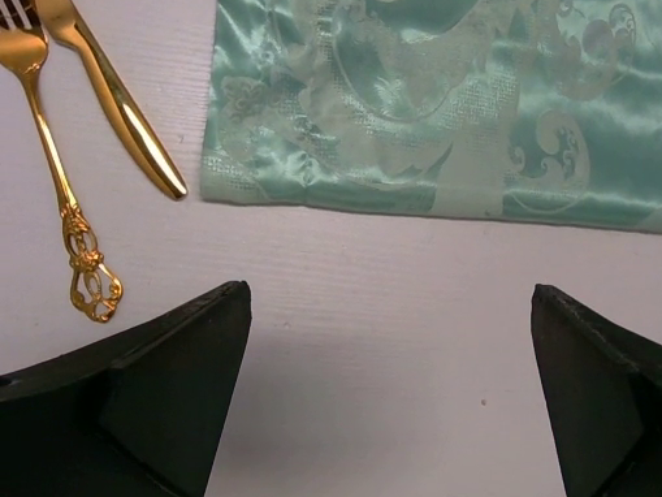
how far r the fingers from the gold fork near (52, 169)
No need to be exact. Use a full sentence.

The gold fork near (52, 169) lies roughly 0.23 m from the fingertips.

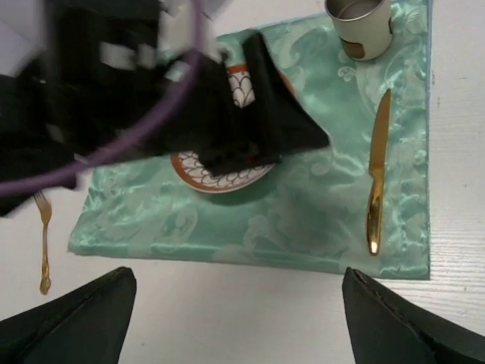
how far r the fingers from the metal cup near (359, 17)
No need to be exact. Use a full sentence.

The metal cup near (359, 17) lies roughly 0.44 m from the fingertips.

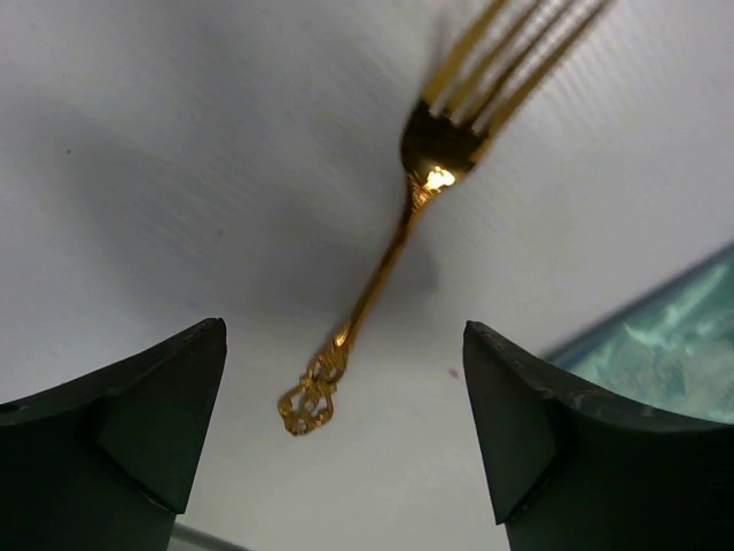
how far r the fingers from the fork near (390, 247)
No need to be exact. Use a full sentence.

The fork near (390, 247) lies roughly 0.03 m from the fingertips.

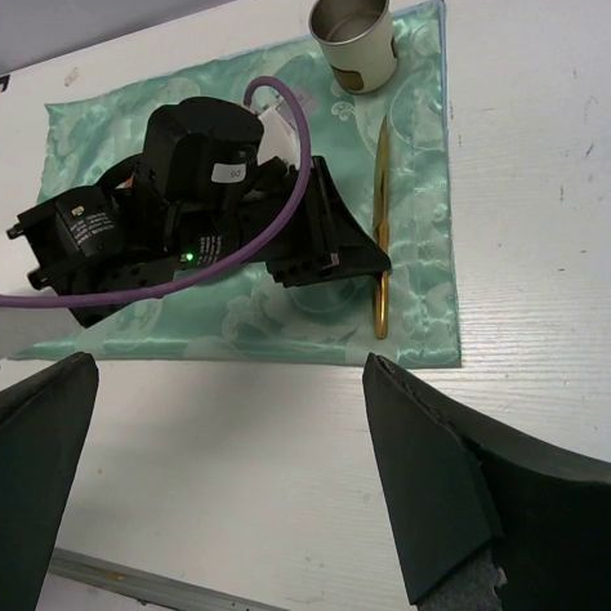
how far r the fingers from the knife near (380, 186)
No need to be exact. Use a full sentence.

The knife near (380, 186) lies roughly 0.39 m from the fingertips.

